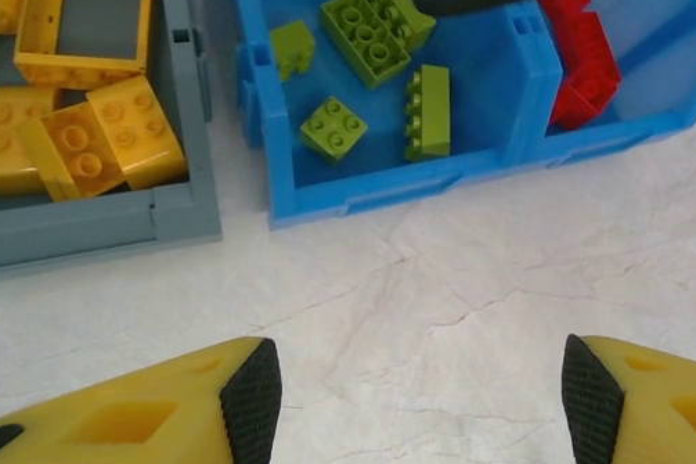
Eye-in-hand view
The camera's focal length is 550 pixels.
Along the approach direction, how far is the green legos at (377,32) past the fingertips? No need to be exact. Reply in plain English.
About 0.31 meters along the axis.
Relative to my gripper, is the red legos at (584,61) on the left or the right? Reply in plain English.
Right!
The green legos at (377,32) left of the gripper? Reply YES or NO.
YES
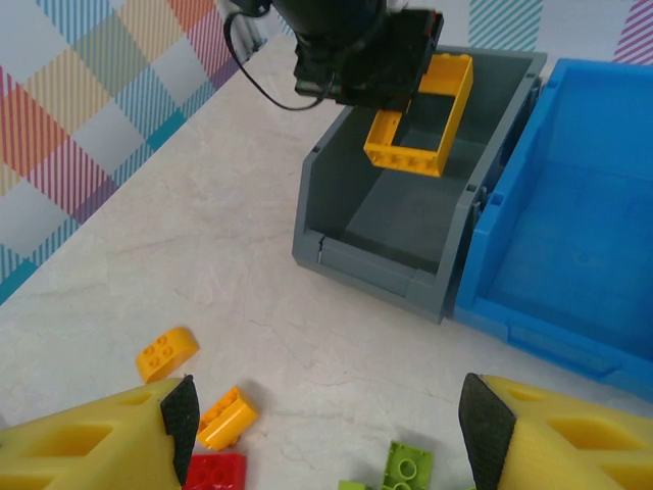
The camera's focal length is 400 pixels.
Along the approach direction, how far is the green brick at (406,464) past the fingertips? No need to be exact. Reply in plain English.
About 0.13 meters along the axis.
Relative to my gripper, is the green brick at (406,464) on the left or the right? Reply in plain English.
Right!
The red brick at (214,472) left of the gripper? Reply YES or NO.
YES
